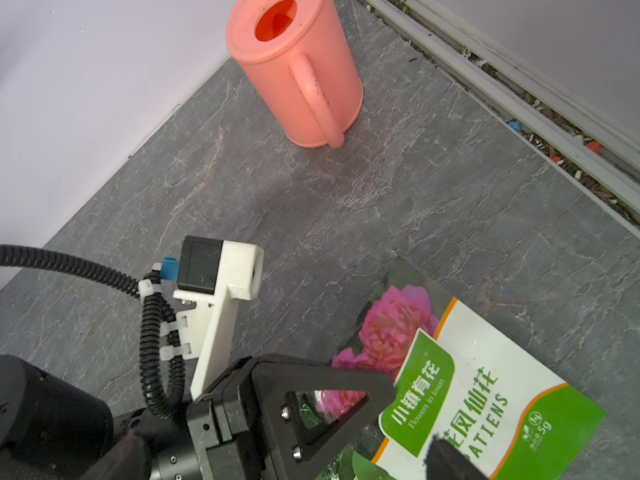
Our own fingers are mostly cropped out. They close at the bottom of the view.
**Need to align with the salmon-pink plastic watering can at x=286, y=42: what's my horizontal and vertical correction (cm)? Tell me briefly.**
That's 0.2 cm to the right and 12.2 cm up.

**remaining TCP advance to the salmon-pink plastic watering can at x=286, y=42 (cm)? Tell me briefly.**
Looks like 23.8 cm.

